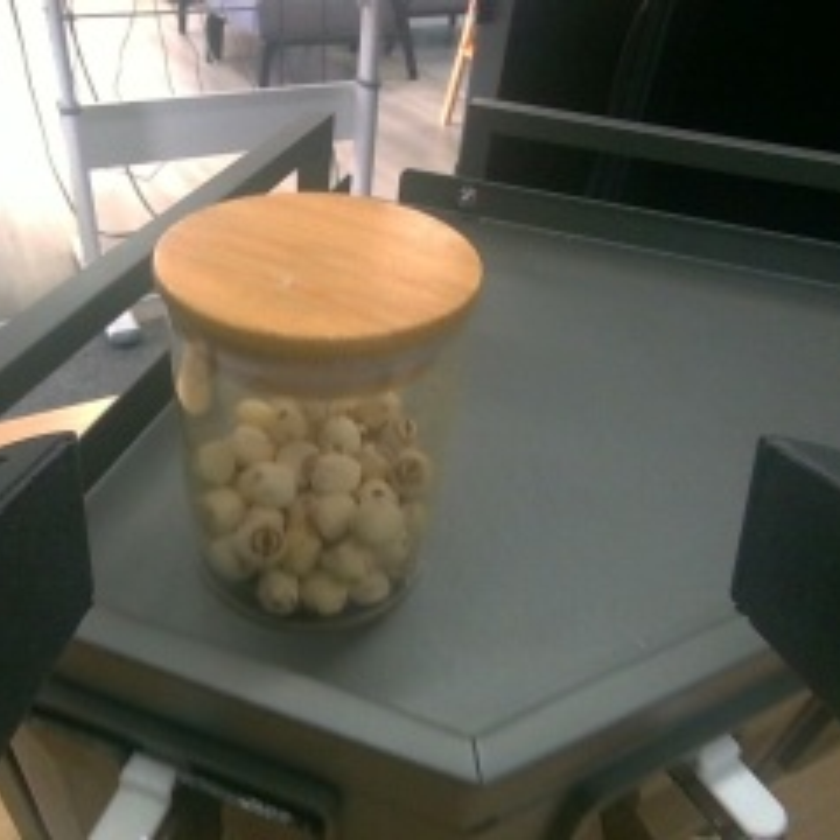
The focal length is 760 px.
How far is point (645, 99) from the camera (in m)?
1.291
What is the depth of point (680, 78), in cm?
123.1
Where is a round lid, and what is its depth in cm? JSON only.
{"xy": [299, 271], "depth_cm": 14.8}
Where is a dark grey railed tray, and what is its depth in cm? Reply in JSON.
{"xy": [677, 337], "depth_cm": 29.8}
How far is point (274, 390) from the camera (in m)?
0.138
